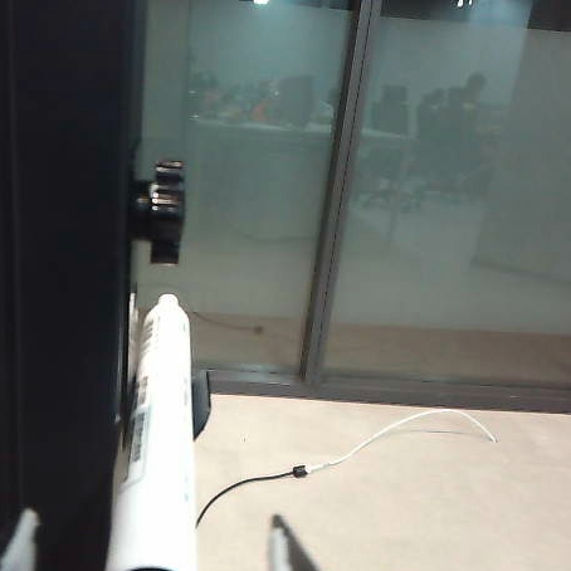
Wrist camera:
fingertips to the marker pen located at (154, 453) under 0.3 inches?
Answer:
nope
